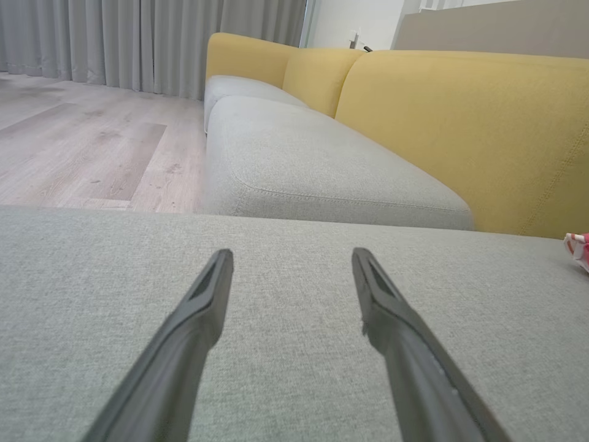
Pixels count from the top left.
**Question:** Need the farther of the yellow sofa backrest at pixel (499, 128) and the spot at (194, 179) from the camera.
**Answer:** the spot at (194, 179)

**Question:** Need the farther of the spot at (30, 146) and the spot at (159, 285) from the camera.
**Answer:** the spot at (30, 146)

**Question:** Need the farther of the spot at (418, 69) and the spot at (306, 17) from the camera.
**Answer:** the spot at (306, 17)

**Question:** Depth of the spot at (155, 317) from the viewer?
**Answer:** 16.8 centimetres

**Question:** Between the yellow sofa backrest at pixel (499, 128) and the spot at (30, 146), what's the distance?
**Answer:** 173.7 centimetres

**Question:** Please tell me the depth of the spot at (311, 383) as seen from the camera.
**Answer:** 14.8 centimetres

